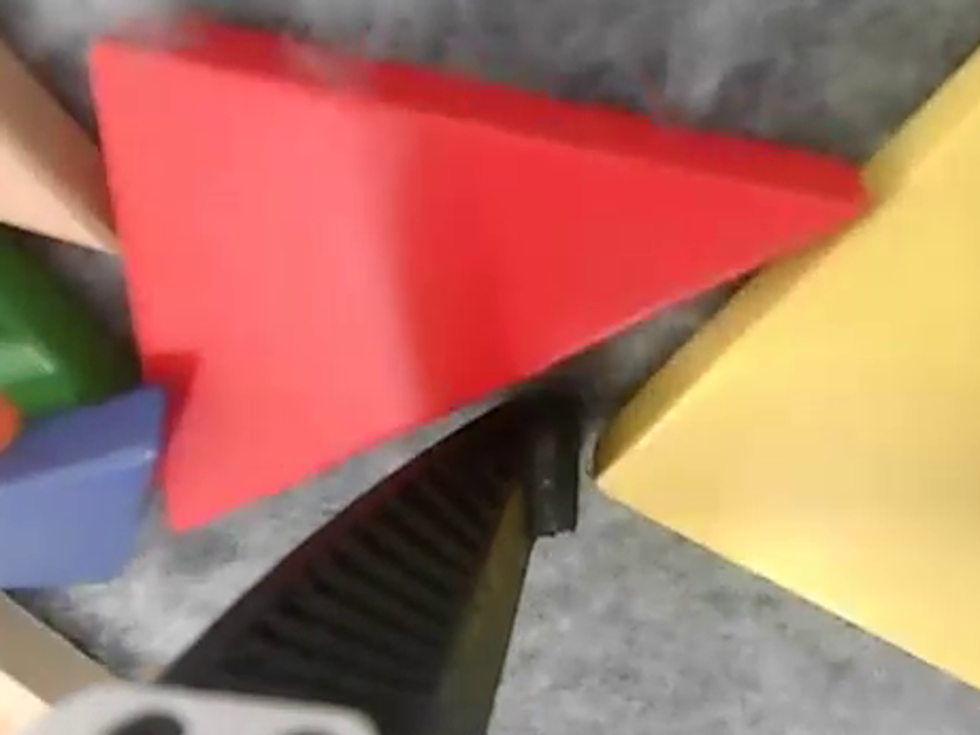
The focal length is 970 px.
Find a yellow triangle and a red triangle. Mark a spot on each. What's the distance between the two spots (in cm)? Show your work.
Yellow triangle: at (836, 437), depth ≈ 10.5 cm
Red triangle: at (367, 243), depth ≈ 9.2 cm
Offset in the image plane ≈ 5.2 cm
Depth offset = 10.5 − 9.2 = 1.3 cm
Distance = √(offset in the image plane² + depth offset²) = √(5.2² + 1.3²) = 5.4 cm
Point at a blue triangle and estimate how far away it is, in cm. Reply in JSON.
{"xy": [45, 512], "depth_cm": 10.7}
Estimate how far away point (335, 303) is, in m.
0.10
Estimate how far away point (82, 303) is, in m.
0.11
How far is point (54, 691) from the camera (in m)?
0.14
